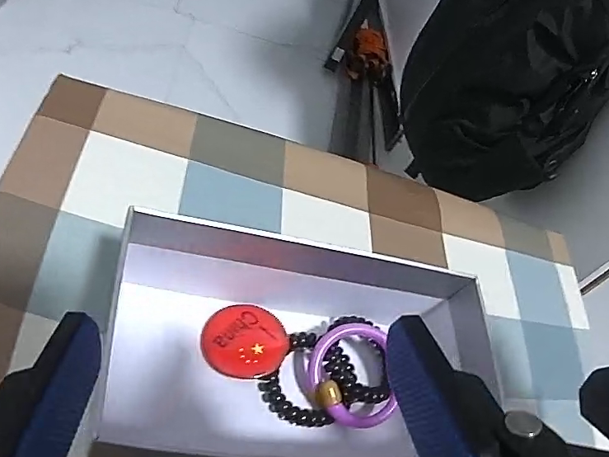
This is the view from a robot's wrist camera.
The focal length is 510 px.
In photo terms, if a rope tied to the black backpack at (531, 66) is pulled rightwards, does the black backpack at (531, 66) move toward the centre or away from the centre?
away from the centre
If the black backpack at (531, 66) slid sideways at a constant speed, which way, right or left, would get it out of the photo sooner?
right
